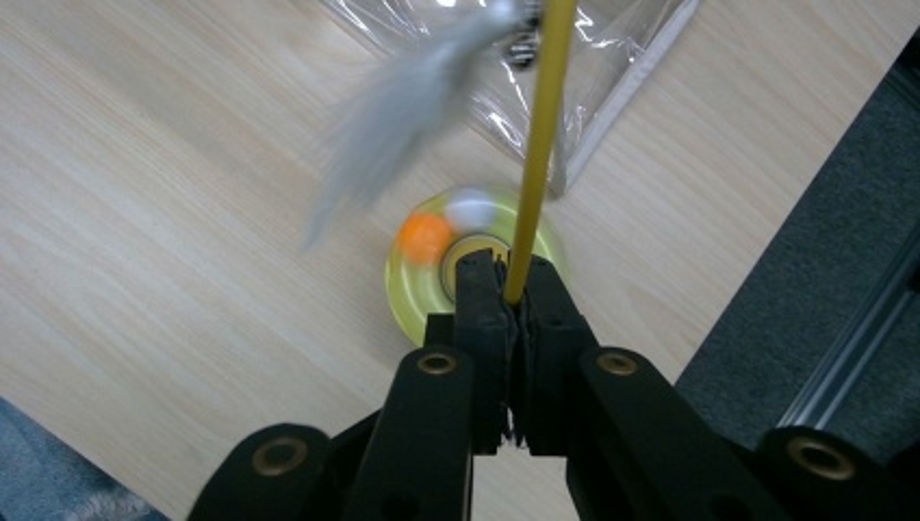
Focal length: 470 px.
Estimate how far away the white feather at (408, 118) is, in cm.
27.5
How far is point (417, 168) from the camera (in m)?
0.272
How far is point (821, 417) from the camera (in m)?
0.968
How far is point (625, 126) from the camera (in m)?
0.287
